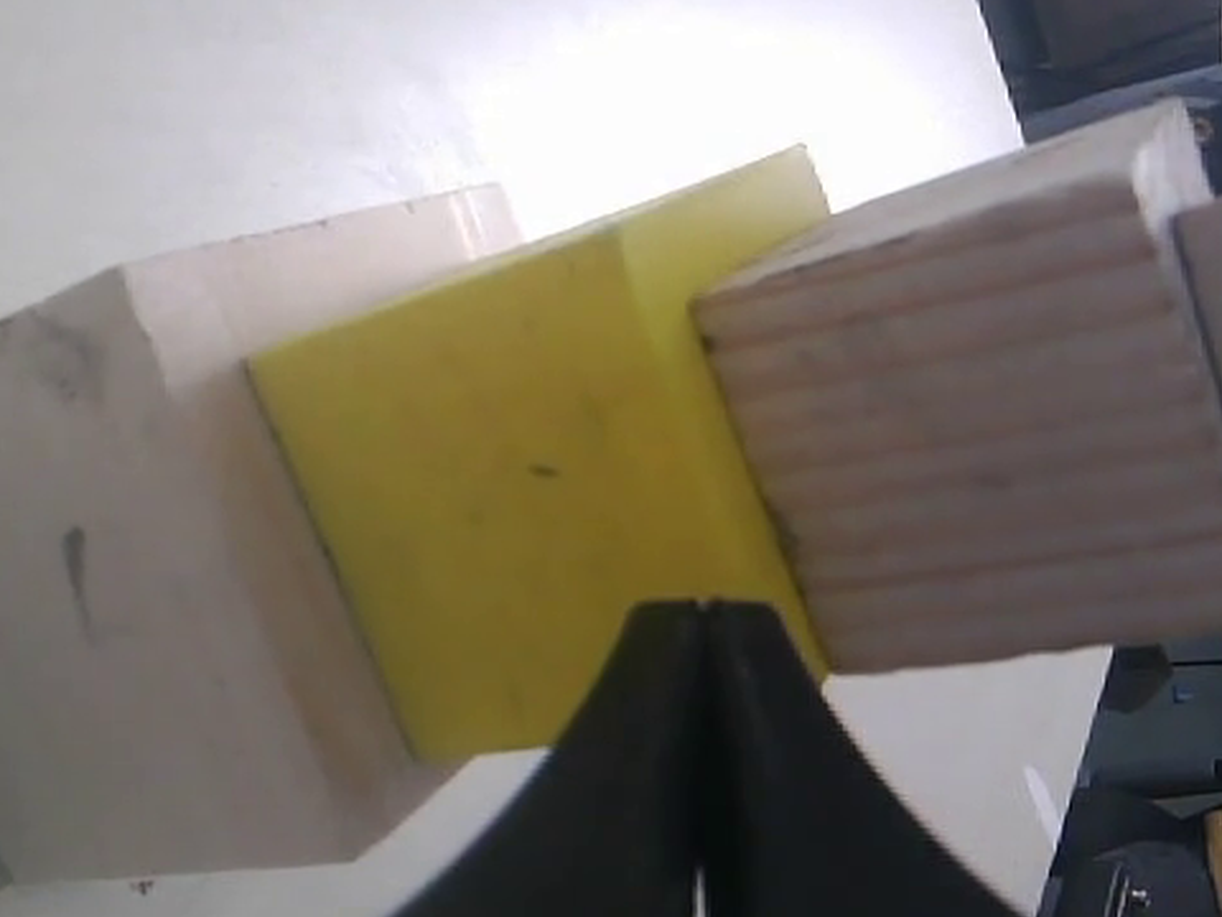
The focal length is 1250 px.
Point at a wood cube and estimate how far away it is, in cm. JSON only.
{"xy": [120, 610], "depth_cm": 17.0}
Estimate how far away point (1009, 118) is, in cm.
86.7
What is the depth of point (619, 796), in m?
0.081
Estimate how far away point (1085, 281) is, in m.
0.116
